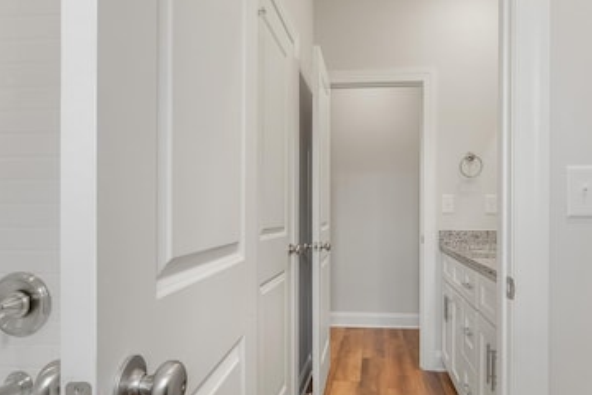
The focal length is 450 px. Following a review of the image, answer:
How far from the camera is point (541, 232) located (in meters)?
1.03

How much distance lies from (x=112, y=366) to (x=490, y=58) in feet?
10.6

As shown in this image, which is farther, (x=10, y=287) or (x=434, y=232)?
(x=434, y=232)

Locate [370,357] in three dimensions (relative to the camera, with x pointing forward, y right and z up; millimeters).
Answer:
(3253, 564, -1183)

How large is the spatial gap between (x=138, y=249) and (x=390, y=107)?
13.1 feet

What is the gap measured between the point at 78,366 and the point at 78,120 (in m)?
0.22

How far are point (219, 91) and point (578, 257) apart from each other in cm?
90

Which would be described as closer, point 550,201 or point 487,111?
point 550,201

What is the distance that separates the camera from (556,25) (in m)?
1.05

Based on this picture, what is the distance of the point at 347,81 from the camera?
125 inches

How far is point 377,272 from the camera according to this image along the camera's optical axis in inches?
162

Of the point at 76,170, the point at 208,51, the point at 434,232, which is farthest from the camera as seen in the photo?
the point at 434,232

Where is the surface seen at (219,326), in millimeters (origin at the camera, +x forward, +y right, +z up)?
(756, -123, -214)

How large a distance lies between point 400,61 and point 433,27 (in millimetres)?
336

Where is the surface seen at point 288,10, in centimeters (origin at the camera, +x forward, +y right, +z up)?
(223, -2, 90)

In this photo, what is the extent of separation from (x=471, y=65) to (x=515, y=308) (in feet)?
8.09

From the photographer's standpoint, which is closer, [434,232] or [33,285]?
[33,285]

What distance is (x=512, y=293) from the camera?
1069 mm

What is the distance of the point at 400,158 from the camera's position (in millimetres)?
4181

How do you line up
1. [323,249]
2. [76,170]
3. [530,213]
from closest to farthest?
[76,170] → [530,213] → [323,249]

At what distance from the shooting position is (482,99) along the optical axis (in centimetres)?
306

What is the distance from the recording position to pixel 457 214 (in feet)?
10.1

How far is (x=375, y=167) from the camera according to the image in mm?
4201
